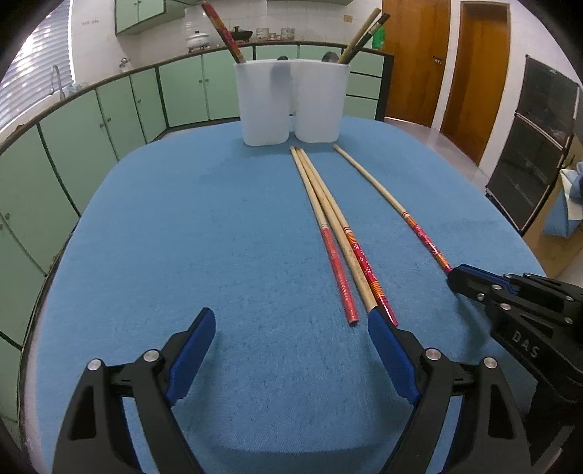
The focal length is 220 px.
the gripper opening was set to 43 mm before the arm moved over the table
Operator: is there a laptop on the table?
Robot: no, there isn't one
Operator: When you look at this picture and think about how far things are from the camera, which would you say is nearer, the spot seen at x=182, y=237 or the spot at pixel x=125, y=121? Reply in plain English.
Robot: Going with the spot seen at x=182, y=237.
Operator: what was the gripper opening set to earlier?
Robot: 43 mm
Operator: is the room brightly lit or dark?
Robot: brightly lit
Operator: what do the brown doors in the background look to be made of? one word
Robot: wood
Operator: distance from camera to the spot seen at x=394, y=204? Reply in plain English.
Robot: 204 mm, roughly.
